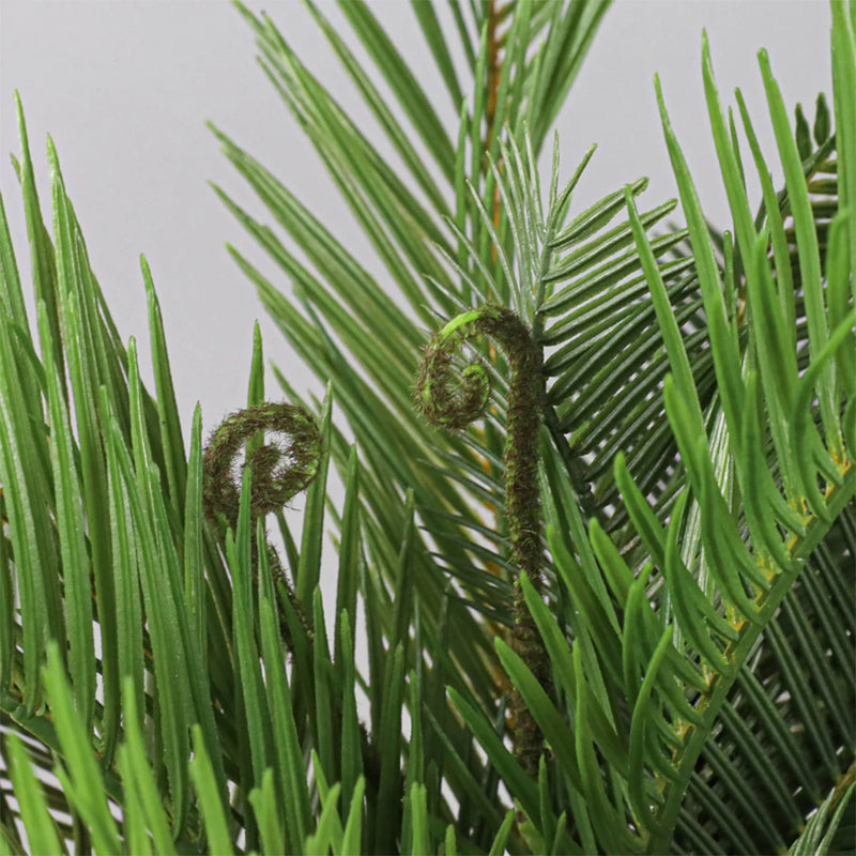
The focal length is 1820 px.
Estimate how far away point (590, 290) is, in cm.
57.7
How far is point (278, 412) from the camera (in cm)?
57.0
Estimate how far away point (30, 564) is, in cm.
52.0
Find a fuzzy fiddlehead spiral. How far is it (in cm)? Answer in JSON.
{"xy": [518, 460], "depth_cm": 54.5}
